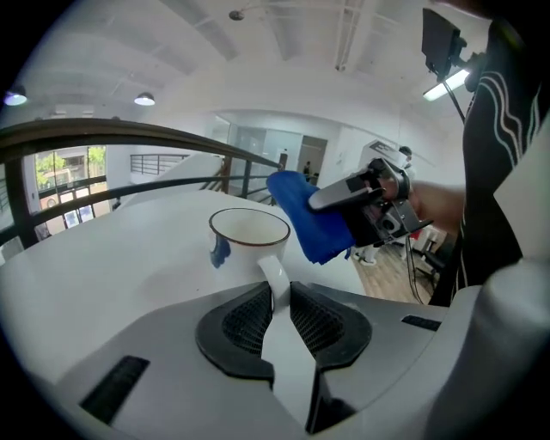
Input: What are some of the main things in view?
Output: Mug, blue cloth, grippers, white table, dark railings, person, ceiling lights
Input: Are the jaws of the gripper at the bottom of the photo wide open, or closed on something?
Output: They look closed on a slim white piece.
Input: How much distance lies between point x=191, y=142 and the cloth near x=308, y=217, point to point?
Output: About 69.3 cm.
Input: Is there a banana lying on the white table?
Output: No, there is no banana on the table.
